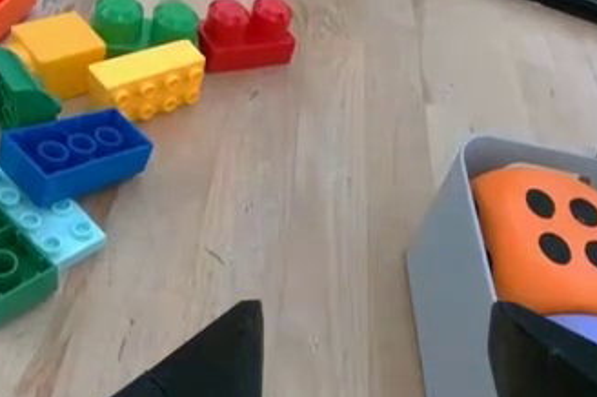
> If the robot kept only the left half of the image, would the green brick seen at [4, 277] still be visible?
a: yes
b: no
a
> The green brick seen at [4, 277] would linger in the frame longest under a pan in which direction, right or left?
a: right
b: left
b
